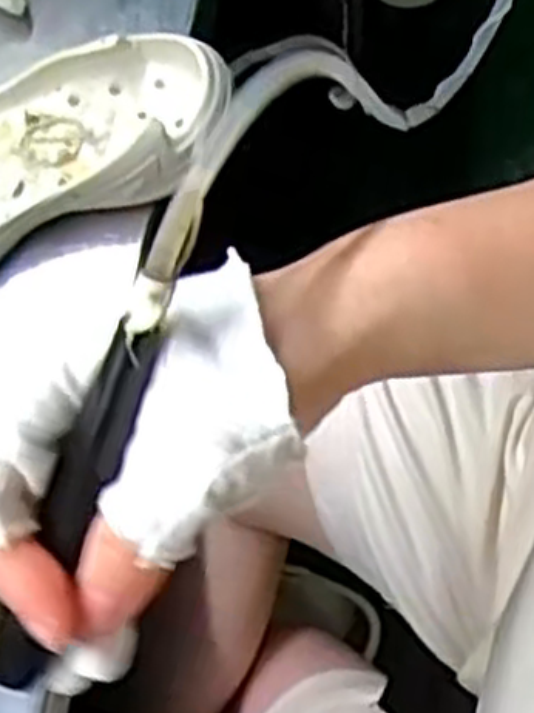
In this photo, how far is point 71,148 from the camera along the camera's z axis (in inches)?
22.55

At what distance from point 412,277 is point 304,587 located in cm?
57.0

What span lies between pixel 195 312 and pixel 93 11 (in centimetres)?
41.0

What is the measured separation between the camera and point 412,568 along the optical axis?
0.581 m

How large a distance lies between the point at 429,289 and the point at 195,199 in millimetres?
74

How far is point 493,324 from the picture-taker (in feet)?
1.027

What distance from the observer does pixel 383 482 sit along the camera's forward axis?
0.576 metres

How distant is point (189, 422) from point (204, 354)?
0.056ft

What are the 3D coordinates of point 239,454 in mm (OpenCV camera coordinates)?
(-6, 22, 259)

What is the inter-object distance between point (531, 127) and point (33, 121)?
925 mm

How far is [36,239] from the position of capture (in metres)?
0.571

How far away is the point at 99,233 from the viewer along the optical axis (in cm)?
58.6

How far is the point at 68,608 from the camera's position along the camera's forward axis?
0.899ft

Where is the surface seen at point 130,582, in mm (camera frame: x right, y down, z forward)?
(-32, 54, 277)

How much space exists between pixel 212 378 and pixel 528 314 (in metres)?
0.102

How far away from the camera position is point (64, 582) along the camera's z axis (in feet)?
0.898

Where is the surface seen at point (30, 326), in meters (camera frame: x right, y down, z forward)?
(-0.123, -0.017, 0.595)

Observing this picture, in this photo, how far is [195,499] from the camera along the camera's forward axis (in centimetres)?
25.9
